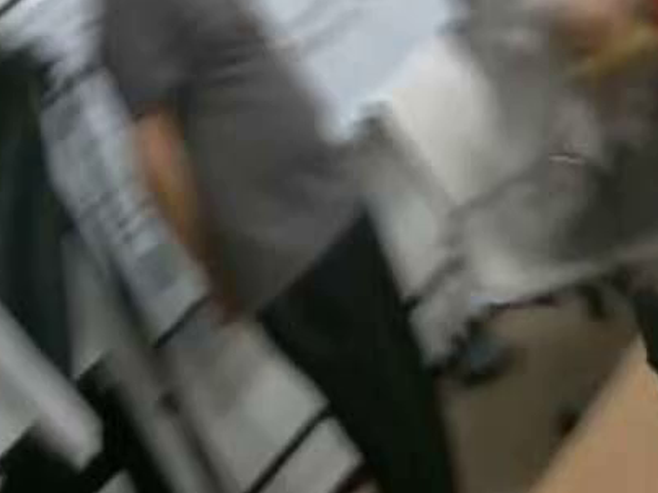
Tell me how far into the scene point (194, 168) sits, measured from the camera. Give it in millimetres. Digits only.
1225

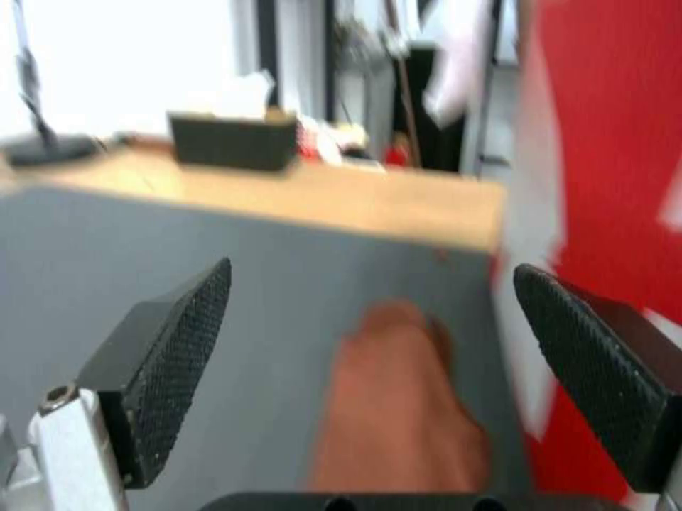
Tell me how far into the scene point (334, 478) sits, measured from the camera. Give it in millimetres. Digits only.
208

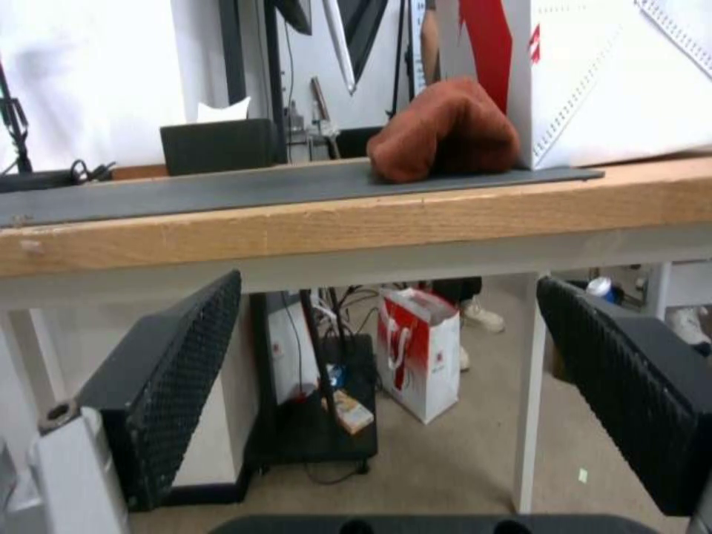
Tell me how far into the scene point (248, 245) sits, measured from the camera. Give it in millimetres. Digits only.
241

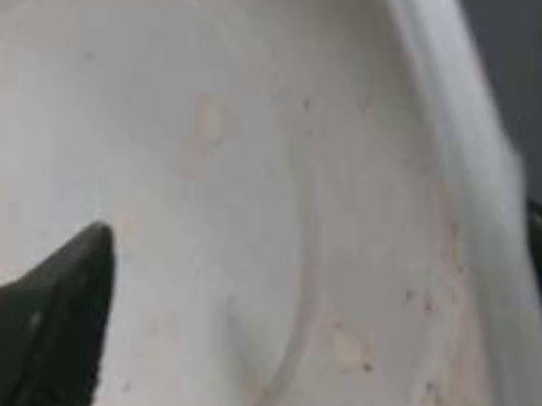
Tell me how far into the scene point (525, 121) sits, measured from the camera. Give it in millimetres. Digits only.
186

